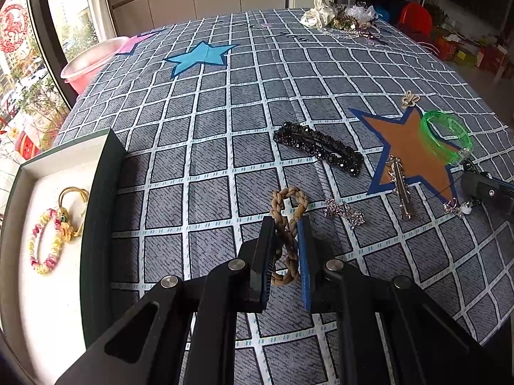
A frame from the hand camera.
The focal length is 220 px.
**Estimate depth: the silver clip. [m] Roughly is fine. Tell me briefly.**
Close to 0.16m.

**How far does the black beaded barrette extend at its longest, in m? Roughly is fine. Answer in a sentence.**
My estimate is 0.08m.

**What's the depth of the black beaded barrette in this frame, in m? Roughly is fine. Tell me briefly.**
Roughly 0.18m from the viewpoint.

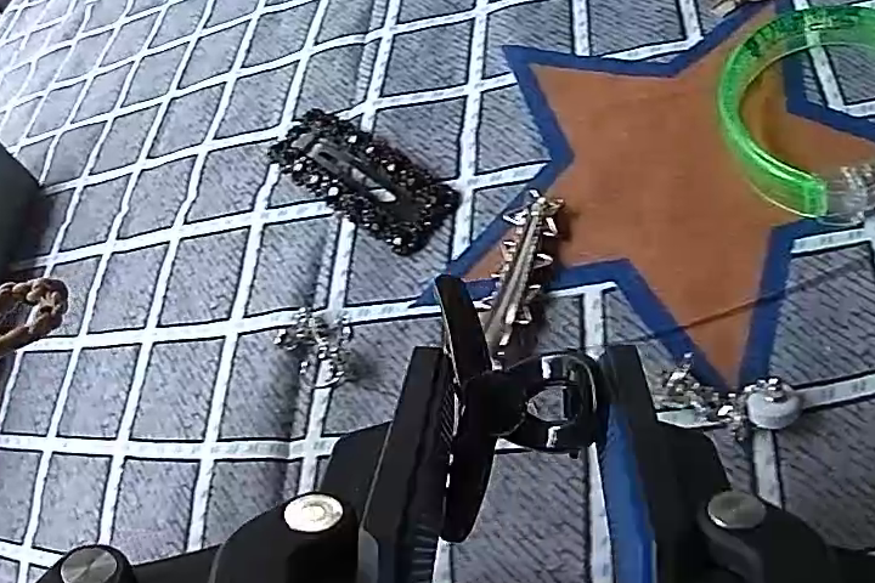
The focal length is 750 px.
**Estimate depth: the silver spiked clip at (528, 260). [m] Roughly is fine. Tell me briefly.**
Close to 0.21m.

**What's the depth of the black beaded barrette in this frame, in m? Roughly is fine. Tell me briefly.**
Roughly 0.25m from the viewpoint.

